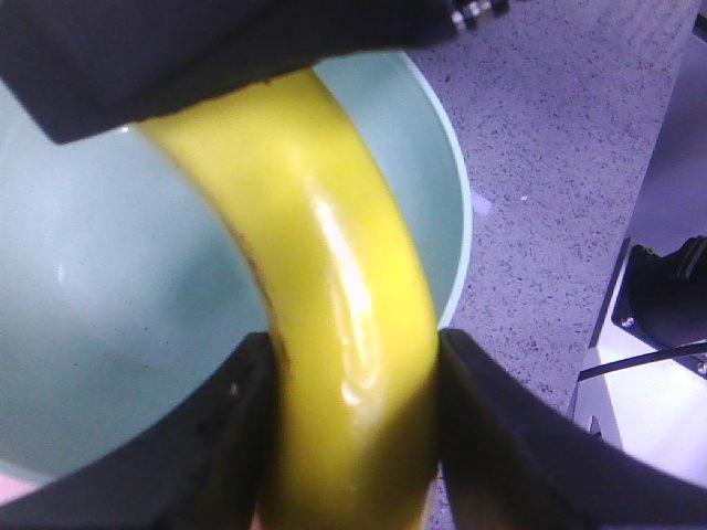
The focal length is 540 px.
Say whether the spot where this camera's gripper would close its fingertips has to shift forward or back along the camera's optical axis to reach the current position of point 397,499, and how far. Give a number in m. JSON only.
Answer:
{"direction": "back", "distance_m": 0.020}

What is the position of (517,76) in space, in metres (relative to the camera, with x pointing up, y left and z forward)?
(0.114, -0.112, 0.376)

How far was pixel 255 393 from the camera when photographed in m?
0.090

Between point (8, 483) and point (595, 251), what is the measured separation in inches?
12.52

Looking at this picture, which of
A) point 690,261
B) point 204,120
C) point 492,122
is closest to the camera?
point 204,120

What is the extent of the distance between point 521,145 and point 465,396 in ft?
0.956

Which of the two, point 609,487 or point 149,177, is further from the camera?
point 149,177

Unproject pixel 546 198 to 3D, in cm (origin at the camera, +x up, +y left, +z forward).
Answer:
(2.8, -12.0, 34.3)

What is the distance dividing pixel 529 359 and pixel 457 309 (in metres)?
0.048

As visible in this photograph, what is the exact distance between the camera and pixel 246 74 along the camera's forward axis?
2.99 inches

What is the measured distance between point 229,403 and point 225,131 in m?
0.042

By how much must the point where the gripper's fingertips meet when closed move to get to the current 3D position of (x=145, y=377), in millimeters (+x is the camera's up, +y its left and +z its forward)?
(-20, 82, 101)

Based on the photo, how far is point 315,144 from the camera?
91 millimetres

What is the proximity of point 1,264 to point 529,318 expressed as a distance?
0.254 metres

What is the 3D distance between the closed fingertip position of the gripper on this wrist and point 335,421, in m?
0.024

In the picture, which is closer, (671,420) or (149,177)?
(149,177)

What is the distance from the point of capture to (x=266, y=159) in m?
0.088

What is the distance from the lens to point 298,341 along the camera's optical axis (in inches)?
3.68

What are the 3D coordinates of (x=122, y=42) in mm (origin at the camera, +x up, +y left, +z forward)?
(25, 29, 69)

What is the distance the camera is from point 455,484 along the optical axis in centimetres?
9.9

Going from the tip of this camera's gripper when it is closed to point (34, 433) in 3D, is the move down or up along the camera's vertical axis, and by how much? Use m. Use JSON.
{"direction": "down", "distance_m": 0.023}

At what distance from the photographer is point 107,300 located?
0.755ft

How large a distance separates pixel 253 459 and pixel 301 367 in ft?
0.054

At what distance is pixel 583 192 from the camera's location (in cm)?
35.4

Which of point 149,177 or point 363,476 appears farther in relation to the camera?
point 149,177

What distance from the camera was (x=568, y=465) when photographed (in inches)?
2.54

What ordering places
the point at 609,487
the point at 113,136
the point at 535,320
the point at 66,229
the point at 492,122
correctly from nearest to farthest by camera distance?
the point at 609,487 → the point at 66,229 → the point at 113,136 → the point at 535,320 → the point at 492,122
